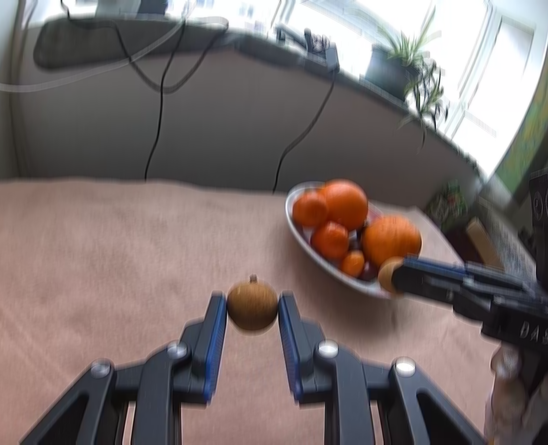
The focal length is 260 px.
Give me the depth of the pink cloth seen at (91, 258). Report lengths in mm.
168
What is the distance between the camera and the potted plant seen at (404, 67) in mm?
456
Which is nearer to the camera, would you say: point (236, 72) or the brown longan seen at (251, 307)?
brown longan seen at (251, 307)
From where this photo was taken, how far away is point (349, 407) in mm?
52
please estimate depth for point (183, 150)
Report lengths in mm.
388
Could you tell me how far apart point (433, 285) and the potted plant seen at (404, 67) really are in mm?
559
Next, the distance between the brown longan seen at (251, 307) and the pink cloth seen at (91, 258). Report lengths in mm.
149
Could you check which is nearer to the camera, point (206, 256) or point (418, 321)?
point (206, 256)
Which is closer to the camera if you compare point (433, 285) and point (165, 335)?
point (433, 285)
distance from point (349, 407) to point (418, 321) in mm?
262
